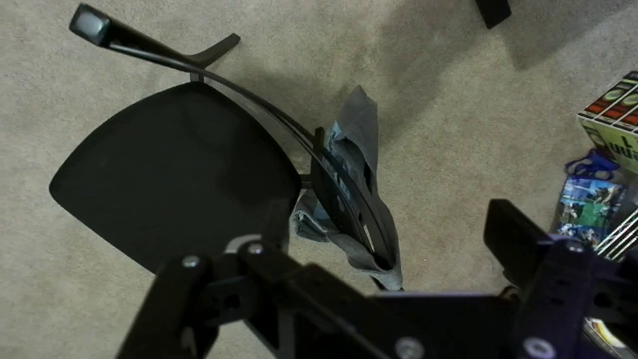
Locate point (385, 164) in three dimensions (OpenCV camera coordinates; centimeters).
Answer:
(23.7, -5.9, 135.5)

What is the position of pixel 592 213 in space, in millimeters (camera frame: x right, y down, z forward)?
(1055, 128, 1421)

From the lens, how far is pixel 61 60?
1110 mm

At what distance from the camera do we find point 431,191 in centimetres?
141.3

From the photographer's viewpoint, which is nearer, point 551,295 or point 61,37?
point 551,295

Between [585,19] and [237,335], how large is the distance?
1777 millimetres

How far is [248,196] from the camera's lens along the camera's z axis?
81.3 centimetres

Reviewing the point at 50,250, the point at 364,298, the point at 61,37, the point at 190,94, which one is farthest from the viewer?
the point at 50,250

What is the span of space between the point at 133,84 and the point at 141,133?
0.517m

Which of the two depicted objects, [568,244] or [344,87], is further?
[344,87]

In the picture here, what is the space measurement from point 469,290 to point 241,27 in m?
1.405

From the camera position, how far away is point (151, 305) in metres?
0.090

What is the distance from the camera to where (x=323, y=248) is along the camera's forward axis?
147.2 centimetres

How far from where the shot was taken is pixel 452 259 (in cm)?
154.5

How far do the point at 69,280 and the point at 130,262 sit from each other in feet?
0.846

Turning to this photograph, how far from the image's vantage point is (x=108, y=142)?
74.3cm

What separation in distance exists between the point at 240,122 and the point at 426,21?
0.744 m

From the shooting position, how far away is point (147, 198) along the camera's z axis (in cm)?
77.8

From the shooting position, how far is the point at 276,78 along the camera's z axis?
3.914ft

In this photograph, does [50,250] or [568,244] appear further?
[50,250]

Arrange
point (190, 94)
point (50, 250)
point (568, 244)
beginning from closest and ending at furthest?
point (568, 244), point (190, 94), point (50, 250)

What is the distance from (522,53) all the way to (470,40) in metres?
0.192

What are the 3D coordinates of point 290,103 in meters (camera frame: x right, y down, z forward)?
(-0.105, -0.259, 1.231)
